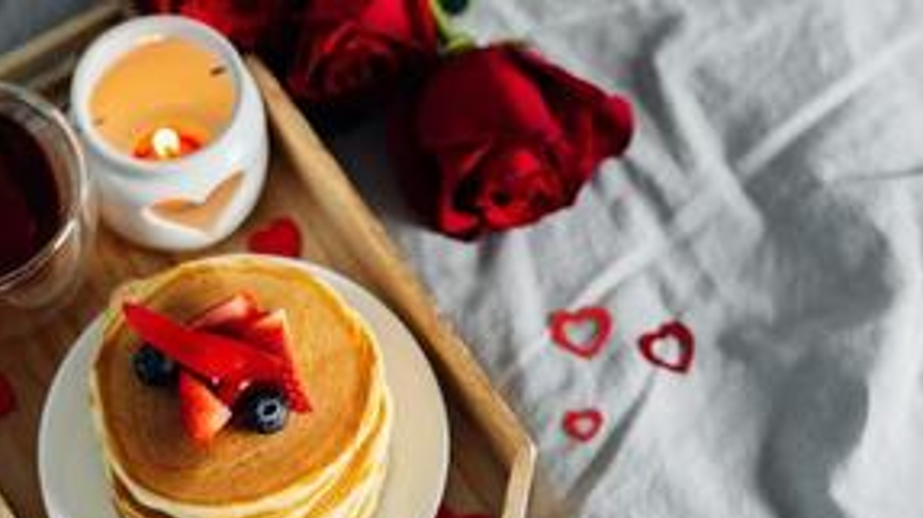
Q: What is the Euclidean distance between the pancake at [242, 464] and the sliced strawberry at [204, 349]?
A: Approximately 0.043 metres.
Q: The white candle holder at [184, 178] is how far from the rose bud at [503, 139]?
A: Approximately 0.119 metres.
Q: For the log: distance between the point at [432, 506] and the point at [65, 156]?
A: Approximately 0.181 metres.
Q: How far does the point at [265, 397] sit from the point at [400, 294]?
A: Approximately 0.100 metres.
Q: Guess how far the point at [265, 397] is from the lens.
A: Approximately 0.832 metres.
Q: Tell me how far into the scene the white candle holder sits, measured from the camera.
A: Approximately 0.902 metres.
